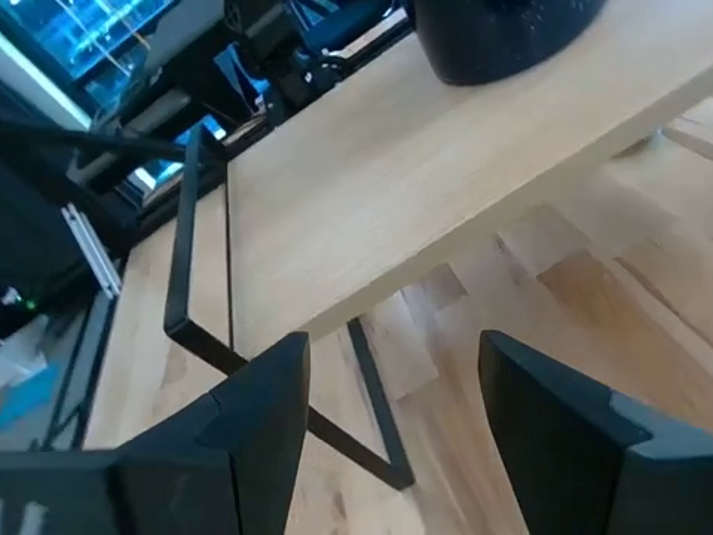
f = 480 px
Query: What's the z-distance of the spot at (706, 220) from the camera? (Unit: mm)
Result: 290
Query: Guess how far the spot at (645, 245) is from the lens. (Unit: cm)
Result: 30.1
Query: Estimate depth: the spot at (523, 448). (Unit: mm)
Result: 84
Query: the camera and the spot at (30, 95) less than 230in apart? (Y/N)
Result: Y
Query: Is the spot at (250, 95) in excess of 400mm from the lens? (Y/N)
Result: Y
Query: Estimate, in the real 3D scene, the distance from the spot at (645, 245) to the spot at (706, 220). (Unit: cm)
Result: 3.6
